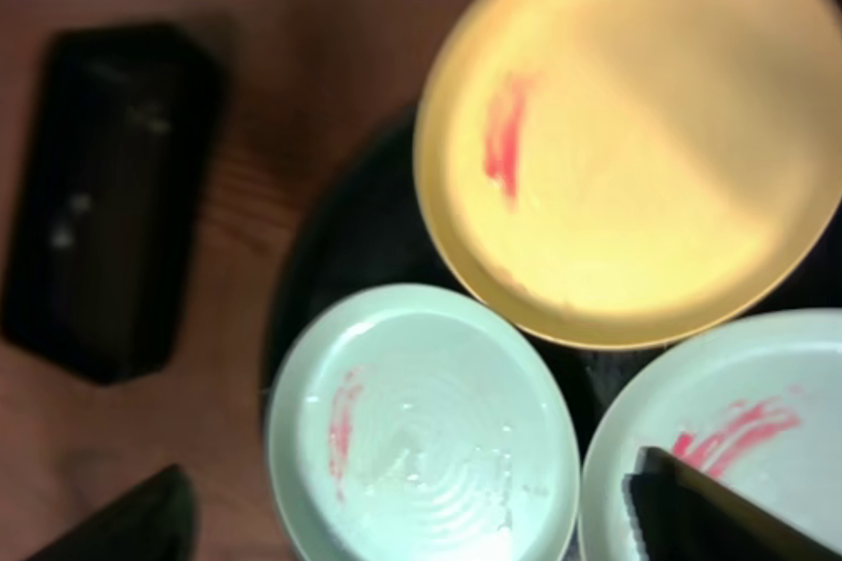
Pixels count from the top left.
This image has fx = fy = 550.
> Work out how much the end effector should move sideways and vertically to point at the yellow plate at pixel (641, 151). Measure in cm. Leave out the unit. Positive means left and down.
[-11.0, -2.9]
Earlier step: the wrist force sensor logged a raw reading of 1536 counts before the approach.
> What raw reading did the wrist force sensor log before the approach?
1536 counts
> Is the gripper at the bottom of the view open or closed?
Open
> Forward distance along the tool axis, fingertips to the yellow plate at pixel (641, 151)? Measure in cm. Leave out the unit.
18.5
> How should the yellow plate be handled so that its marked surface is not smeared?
Grip it by the rim
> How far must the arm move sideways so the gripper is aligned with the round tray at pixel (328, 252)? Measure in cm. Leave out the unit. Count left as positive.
4.6
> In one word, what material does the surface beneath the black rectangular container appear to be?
Wood
